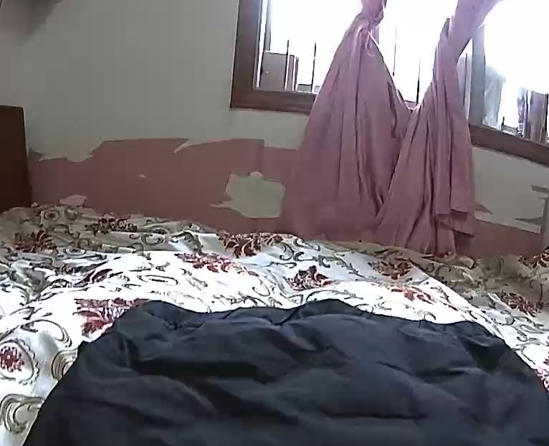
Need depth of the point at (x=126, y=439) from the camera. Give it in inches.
11 in
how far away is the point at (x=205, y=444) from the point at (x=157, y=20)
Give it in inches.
66 in
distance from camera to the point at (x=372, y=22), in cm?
153 cm
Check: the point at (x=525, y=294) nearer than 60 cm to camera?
no
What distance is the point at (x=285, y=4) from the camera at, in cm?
159 cm
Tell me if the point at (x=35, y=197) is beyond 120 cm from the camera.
yes
